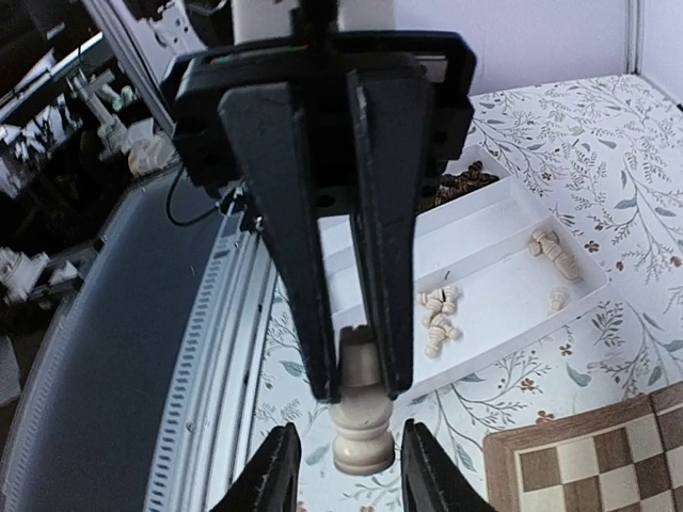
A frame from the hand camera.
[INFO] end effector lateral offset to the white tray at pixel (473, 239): Right: 0.148m.
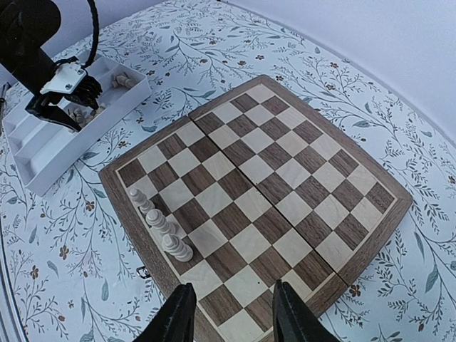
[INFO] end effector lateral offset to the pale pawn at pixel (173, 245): Left: 0.046m.
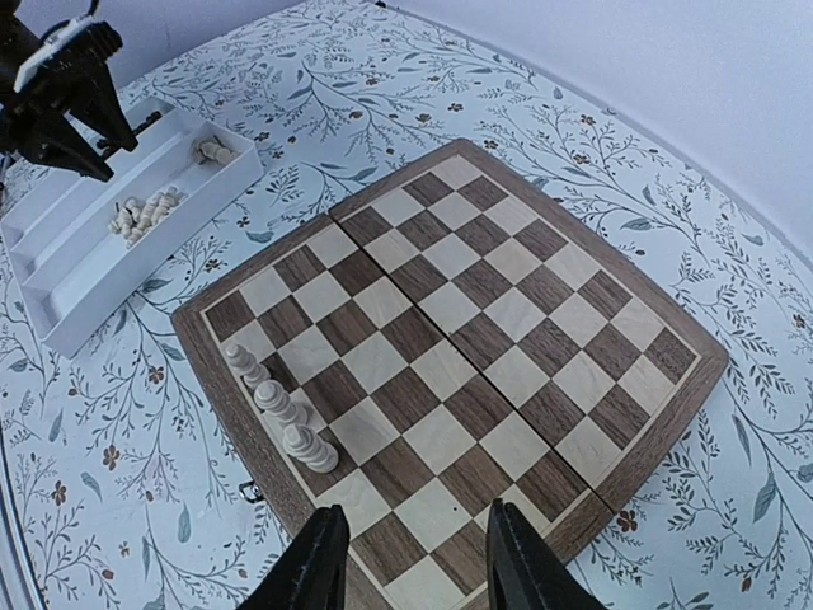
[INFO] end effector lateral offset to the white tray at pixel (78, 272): Left: 0.331m.
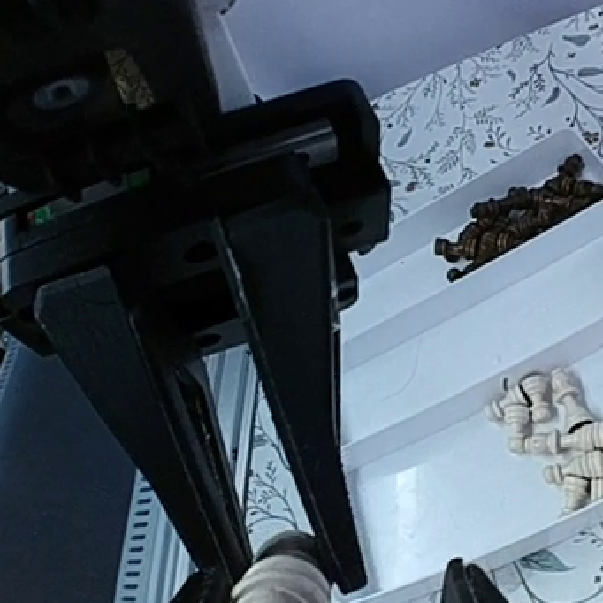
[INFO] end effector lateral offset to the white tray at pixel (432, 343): Right: 0.075m.
